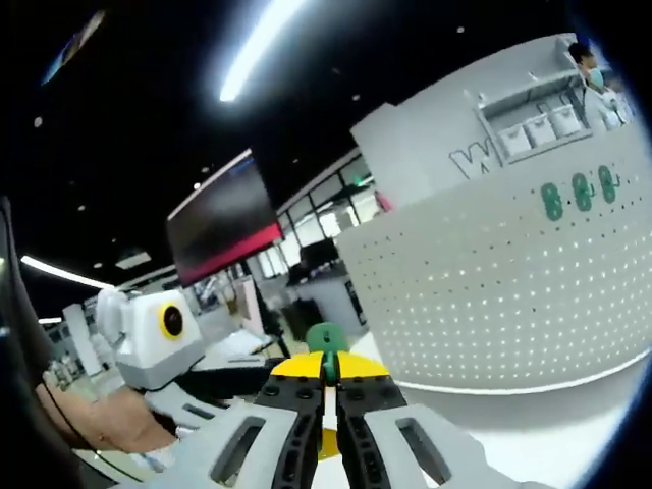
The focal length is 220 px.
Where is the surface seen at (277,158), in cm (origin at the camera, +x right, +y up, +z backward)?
(-87.3, 156.2, -330.2)

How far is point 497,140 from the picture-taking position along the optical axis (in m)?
1.301

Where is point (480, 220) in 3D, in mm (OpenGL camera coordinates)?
(192, 40, -226)

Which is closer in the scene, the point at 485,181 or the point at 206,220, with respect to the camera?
the point at 485,181

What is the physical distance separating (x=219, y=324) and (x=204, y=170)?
278.5 centimetres

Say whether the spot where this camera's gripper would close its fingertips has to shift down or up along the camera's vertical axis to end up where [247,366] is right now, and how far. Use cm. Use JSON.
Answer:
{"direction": "down", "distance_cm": 3.9}

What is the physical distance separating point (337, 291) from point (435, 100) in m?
2.775

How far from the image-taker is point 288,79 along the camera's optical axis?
174.1 cm

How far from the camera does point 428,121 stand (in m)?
2.240

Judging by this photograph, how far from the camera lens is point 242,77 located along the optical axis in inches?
46.24

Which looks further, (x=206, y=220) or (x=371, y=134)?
(x=371, y=134)

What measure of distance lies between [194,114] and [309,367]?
8.541ft

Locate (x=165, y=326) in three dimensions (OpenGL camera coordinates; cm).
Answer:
(-11.2, -5.1, -11.0)

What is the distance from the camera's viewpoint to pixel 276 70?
5.099ft

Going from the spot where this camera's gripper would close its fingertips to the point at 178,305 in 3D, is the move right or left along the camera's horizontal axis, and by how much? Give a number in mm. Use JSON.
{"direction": "left", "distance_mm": 125}

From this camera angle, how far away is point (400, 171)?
259.7 centimetres

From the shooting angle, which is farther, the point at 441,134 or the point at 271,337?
the point at 441,134

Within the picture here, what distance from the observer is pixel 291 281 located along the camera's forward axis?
297.1 cm

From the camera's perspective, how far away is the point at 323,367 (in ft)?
0.314

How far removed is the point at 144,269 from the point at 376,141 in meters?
6.510

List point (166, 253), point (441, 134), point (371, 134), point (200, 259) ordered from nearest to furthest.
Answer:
point (200, 259)
point (441, 134)
point (371, 134)
point (166, 253)

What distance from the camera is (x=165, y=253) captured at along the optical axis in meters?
4.464

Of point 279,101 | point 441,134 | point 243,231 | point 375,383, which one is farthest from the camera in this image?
point 441,134

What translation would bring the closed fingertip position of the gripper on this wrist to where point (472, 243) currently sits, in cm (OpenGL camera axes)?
(17.7, 6.6, -11.4)

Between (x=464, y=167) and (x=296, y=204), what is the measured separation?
402.7 cm

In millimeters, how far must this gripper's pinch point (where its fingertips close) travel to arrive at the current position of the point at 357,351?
593

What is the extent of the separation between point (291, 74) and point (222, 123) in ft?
3.254
